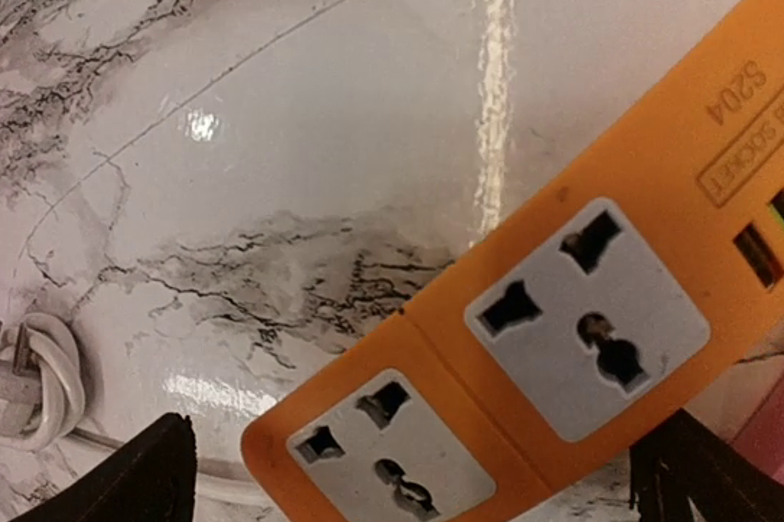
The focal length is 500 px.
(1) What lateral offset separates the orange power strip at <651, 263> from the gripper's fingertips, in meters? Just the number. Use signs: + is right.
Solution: 0.038
